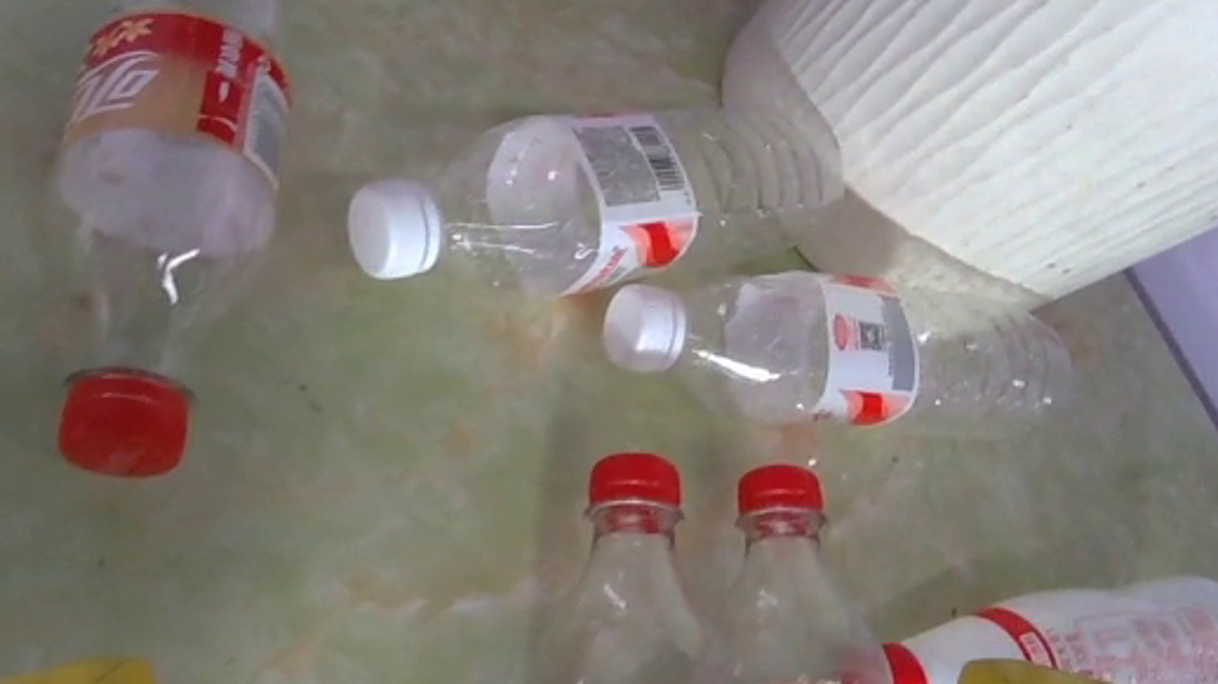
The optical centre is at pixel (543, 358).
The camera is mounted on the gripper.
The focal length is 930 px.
Using a camera-centered coordinate system with x right, y down, z forward, where is the white-capped bottle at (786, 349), in cm? Answer: (9.2, -0.4, 34.8)
